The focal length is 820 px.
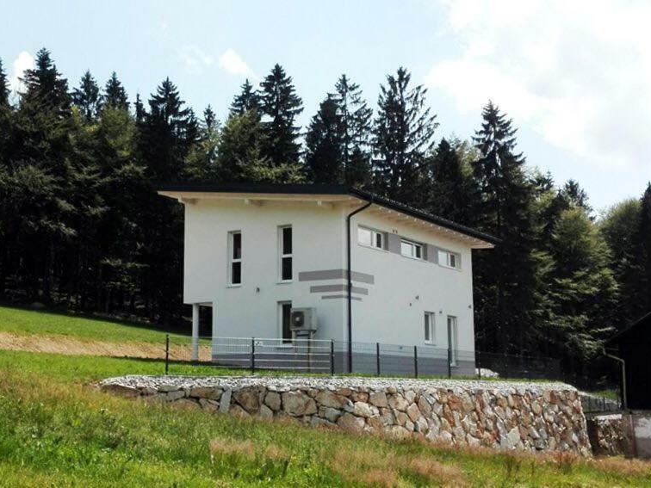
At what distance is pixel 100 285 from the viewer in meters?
54.4

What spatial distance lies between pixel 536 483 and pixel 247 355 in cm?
1286

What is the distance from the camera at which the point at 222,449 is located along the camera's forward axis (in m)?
11.6

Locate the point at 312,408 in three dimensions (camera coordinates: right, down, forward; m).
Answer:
(-0.31, 3.86, 19.30)

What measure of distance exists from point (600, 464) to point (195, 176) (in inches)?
1698

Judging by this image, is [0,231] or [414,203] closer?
[0,231]

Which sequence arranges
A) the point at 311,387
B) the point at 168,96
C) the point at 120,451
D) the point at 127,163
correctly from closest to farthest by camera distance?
the point at 120,451 → the point at 311,387 → the point at 127,163 → the point at 168,96

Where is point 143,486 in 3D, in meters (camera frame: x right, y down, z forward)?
(-2.00, 2.66, 9.05)

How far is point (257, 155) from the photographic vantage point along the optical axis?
57539 mm

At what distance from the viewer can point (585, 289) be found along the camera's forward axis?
188ft

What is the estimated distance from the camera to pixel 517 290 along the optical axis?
51466mm

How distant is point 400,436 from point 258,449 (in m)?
7.77

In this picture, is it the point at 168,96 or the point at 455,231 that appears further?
the point at 168,96

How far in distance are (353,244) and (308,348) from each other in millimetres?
4589

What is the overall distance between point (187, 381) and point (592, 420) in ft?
61.2

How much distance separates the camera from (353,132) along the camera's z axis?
67850 mm

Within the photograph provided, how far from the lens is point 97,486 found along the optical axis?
28.8 ft

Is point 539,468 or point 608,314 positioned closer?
point 539,468

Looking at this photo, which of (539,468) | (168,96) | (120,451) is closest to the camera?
(120,451)

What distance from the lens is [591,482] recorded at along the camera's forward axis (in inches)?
611

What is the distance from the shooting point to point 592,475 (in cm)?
1668

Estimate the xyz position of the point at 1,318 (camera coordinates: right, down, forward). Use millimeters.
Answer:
(-13625, 3148, 34782)

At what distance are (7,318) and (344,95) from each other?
131 ft
